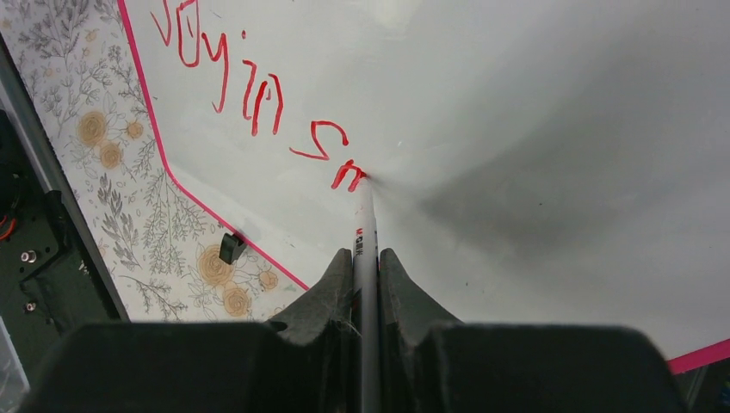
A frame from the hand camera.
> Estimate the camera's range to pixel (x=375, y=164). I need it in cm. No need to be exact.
18 cm
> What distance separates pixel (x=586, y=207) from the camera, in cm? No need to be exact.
13 cm
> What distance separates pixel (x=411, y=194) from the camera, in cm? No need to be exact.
18 cm
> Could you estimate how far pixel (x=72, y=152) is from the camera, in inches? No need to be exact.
16 in
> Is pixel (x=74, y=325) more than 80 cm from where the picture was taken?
No
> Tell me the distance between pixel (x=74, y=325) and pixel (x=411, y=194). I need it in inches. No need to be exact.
16 in
